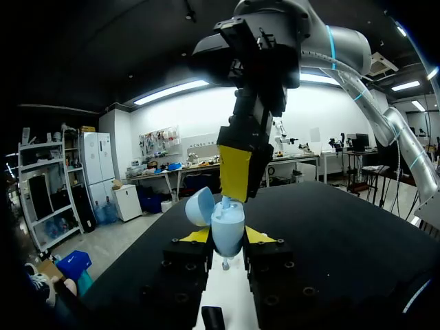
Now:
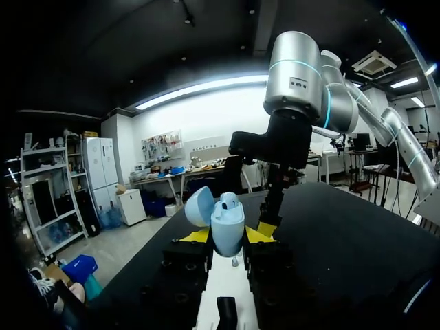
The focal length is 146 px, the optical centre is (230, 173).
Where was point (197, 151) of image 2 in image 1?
[194, 147]
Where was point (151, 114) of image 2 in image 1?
[149, 109]
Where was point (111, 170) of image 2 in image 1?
[108, 165]
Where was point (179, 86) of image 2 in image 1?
[178, 82]
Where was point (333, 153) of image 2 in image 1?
[332, 153]
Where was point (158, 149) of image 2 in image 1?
[155, 145]
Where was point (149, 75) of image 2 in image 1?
[148, 71]
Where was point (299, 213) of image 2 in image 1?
[297, 212]
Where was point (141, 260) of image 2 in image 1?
[130, 257]
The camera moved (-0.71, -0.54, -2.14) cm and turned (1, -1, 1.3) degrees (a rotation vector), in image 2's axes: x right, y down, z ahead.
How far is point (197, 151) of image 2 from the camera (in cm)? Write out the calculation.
In image 1: (194, 147)
Lens distortion: small
Corrected for the turn = (194, 147) rotated by (-1, 1, -1.3) degrees = (196, 151)
Disparity in x = 196 − 197 = -1 px, too small to triangulate
Depth ≈ 312.7 cm
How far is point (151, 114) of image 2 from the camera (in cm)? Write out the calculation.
In image 1: (149, 109)
Lens distortion: too large to triangulate
Depth ≈ 314.5 cm
